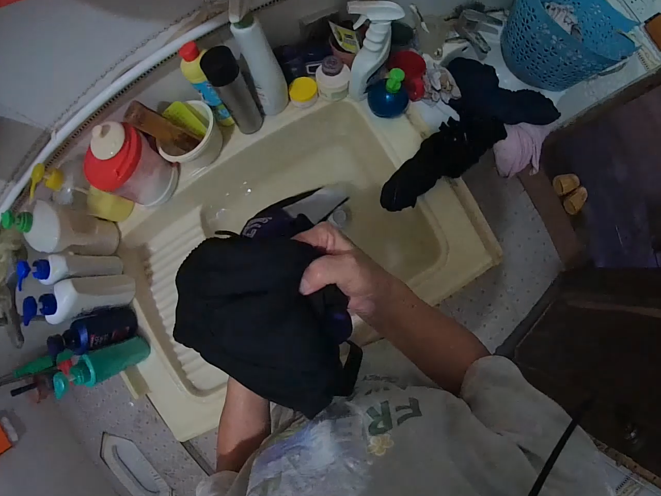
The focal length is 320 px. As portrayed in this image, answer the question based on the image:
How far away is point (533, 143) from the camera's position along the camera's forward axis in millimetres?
634

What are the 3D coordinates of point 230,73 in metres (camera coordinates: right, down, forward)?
(-0.155, -0.259, 0.407)

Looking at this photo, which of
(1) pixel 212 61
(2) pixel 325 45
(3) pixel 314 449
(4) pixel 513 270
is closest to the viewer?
(3) pixel 314 449

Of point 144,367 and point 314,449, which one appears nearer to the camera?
point 314,449

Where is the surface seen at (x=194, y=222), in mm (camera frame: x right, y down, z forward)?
(-317, -61, 687)

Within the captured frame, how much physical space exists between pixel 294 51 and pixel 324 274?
1.614ft

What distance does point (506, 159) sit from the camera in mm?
675

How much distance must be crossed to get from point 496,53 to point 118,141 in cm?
94.9

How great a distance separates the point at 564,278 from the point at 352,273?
154.9cm

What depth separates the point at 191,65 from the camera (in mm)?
388

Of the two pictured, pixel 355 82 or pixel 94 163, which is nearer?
pixel 94 163

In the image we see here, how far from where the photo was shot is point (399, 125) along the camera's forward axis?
59.7cm

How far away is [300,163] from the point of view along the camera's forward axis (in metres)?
0.887

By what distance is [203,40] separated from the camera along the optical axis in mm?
452

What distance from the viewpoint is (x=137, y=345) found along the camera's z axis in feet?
1.759

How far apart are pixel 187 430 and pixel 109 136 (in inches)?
23.58

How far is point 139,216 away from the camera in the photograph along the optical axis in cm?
59.9

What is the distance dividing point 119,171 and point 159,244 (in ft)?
0.861

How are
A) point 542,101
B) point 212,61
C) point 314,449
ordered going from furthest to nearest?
point 542,101 > point 212,61 > point 314,449

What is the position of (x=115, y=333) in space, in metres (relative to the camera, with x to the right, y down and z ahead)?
(-0.425, 0.158, 0.499)

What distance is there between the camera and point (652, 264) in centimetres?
120.6

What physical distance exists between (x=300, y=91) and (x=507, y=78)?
62.5 centimetres

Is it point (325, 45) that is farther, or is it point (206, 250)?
point (325, 45)
